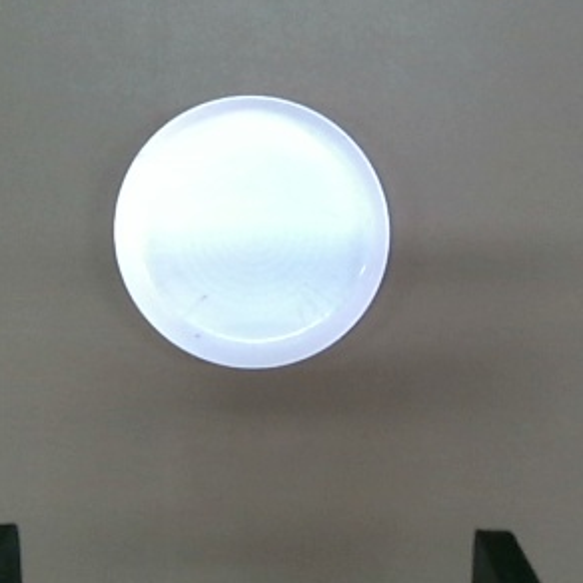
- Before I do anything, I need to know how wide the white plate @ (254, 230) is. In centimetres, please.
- Roughly 18.3 cm.
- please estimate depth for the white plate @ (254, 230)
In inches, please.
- Roughly 20.6 in.
